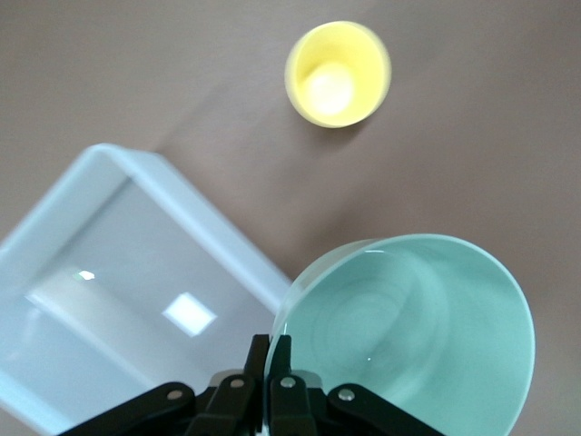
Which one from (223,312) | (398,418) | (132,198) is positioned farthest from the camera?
(223,312)

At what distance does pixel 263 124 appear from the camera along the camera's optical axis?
0.358 metres

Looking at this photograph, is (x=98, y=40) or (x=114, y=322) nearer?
(x=98, y=40)

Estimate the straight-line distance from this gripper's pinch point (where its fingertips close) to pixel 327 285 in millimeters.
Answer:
50

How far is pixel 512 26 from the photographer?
13.35 inches

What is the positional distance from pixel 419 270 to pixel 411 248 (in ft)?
0.064

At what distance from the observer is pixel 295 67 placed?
274 mm

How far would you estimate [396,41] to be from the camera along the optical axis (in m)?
0.342

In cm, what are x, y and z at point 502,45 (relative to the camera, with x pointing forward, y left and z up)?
(34.3, -20.6, 17.3)

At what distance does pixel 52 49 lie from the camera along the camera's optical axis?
33.9cm

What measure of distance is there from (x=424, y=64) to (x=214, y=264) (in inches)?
11.81

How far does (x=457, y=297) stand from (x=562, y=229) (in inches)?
11.45

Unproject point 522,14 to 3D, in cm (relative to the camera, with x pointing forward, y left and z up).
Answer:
(33.7, -22.1, 20.0)

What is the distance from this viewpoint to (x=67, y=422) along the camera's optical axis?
13.54 inches

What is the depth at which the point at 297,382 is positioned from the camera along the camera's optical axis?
118mm

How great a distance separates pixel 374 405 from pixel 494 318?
10.7 centimetres

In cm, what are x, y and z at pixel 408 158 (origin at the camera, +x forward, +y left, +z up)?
(36.8, -12.1, 6.6)

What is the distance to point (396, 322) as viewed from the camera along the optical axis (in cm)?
20.4

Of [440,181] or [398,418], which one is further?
[440,181]

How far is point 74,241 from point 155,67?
203 millimetres

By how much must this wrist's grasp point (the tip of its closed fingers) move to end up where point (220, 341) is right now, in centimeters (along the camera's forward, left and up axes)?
(24.5, 7.5, -7.8)

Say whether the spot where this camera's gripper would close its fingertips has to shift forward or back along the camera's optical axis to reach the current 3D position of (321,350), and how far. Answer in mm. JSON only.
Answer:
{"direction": "forward", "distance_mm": 38}

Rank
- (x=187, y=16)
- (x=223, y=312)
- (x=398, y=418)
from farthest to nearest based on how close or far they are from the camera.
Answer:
1. (x=223, y=312)
2. (x=187, y=16)
3. (x=398, y=418)

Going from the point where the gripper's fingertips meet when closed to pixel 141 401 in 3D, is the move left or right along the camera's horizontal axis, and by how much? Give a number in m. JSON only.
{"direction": "left", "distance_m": 0.036}

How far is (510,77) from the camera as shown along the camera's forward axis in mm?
350

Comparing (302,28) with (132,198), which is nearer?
(302,28)

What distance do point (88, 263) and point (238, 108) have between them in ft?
0.774
